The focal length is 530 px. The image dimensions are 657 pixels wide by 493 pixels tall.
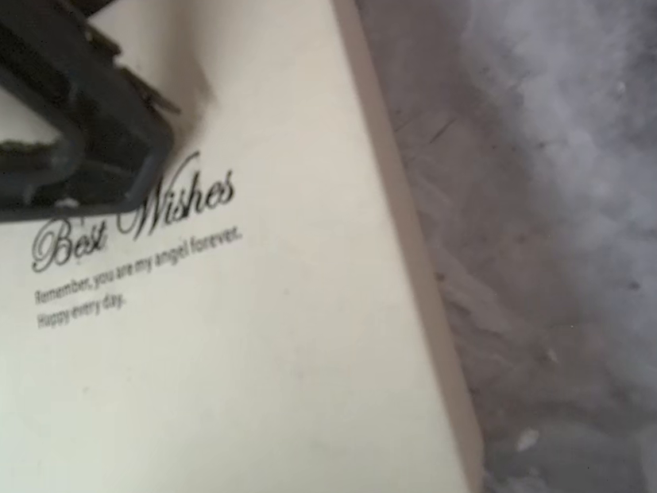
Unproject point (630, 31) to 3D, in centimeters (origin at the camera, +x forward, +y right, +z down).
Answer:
(9.7, 4.5, -3.1)

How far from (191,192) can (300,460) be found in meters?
0.038

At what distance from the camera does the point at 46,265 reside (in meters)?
0.084

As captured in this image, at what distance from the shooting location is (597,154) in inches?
3.80

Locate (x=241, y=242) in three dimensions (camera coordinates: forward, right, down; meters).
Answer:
(0.075, -0.013, -0.001)

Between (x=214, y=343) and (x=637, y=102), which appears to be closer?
(x=214, y=343)

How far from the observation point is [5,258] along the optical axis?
8.7 cm

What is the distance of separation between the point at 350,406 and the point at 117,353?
36 millimetres

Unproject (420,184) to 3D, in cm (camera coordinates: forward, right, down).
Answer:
(10.3, 1.5, -1.1)

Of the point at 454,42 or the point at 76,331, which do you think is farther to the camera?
the point at 454,42

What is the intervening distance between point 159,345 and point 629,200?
0.075m

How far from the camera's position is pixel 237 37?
7.9cm

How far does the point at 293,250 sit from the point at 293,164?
11 mm

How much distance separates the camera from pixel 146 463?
7.5 cm

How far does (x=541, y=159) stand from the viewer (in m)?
0.098

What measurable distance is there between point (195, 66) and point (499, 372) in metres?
0.068

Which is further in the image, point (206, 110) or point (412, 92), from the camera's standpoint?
point (412, 92)

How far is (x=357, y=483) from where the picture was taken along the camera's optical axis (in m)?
0.068

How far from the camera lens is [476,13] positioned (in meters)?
0.103

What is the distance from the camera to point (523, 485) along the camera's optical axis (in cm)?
9.5

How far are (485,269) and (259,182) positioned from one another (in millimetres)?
44
